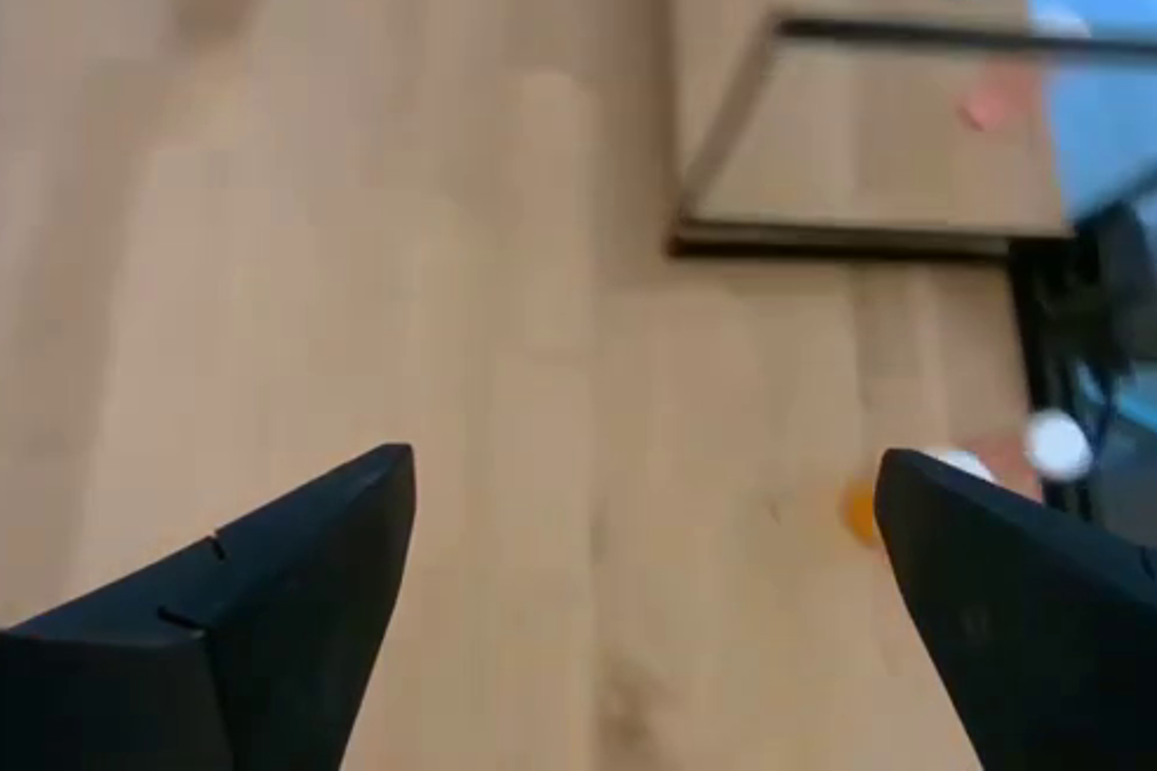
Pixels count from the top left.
Measured across, the white cap @ 1059,454 comes to 3cm.
The white cap @ 1059,454 appears at a camera distance of 33cm.
